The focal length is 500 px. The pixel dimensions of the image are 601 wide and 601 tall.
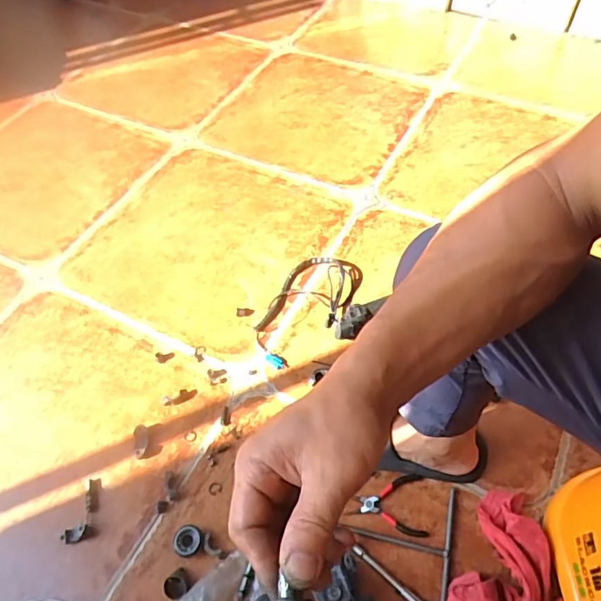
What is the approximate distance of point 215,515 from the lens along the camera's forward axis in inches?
27.97

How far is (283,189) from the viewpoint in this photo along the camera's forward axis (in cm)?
108.0

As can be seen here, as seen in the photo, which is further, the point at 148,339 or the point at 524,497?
the point at 148,339

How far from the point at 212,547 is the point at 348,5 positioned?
1.389m

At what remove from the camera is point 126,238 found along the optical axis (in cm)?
101.8

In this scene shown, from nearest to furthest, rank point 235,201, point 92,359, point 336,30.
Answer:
point 92,359
point 235,201
point 336,30

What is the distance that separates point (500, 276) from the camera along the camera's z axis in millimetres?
318

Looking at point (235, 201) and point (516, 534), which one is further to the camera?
point (235, 201)

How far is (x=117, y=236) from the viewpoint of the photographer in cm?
101.9

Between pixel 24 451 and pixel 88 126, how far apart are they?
0.802 m

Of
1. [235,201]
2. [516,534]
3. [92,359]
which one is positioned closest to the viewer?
[516,534]

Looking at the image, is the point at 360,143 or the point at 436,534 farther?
the point at 360,143

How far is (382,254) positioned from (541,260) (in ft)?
2.141

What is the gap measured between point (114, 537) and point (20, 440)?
23.4cm

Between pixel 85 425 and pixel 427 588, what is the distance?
1.853 ft

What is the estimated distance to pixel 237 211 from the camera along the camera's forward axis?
1049mm

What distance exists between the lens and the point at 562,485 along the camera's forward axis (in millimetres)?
712

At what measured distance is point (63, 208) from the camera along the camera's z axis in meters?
1.075

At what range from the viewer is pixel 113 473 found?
754 mm

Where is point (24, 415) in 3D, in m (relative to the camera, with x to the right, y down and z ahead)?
(-0.453, 0.188, 0.814)

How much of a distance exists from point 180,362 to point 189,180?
440mm

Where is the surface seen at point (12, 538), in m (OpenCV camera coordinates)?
(-0.409, 0.338, 0.703)

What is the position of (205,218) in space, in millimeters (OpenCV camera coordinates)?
(-198, -171, 1043)
